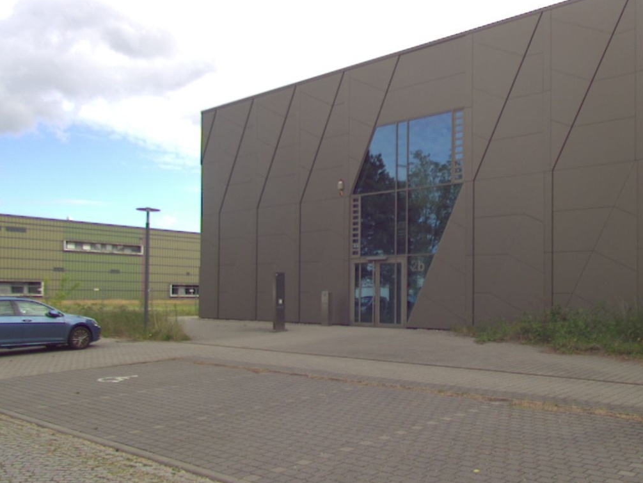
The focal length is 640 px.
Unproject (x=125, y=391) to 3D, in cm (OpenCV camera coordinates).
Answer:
(-332, 248, 1091)

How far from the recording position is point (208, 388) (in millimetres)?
11066

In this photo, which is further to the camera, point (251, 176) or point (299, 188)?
point (251, 176)

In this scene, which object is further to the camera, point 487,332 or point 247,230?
point 247,230

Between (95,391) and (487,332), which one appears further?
(487,332)

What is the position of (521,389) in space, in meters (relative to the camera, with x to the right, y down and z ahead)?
(3.23, 2.32, 9.99)

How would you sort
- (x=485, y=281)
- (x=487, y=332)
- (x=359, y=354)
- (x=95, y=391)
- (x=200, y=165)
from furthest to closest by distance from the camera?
(x=200, y=165) → (x=485, y=281) → (x=487, y=332) → (x=359, y=354) → (x=95, y=391)

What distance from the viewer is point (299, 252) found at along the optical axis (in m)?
26.6

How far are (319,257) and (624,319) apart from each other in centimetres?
1291

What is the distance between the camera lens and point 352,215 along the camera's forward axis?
81.2 ft

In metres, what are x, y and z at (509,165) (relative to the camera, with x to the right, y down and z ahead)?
(6.02, -2.35, 20.18)

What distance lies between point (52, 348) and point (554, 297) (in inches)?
561

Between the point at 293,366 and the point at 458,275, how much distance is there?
929 cm

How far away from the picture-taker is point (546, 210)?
19.1 metres

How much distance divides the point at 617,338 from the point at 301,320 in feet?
46.2

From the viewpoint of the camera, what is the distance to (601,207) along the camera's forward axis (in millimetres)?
18013

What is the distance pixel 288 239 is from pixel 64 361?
42.2 ft

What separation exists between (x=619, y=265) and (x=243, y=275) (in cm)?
1654

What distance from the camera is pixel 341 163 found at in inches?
1000

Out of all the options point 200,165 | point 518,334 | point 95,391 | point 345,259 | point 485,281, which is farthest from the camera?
point 200,165

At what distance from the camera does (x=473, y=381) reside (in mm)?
11000

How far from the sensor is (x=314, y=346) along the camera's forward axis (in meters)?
18.0

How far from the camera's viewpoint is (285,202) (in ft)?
90.1
